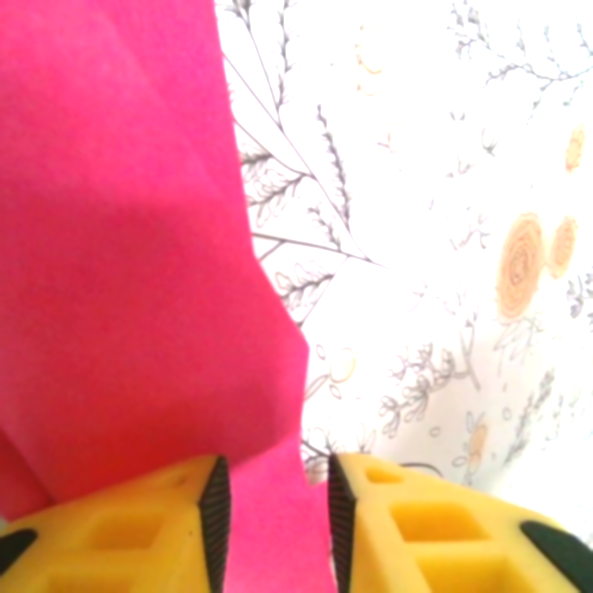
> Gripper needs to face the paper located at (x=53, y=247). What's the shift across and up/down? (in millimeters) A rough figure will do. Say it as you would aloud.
Left thirty-one millimetres / up fifty millimetres
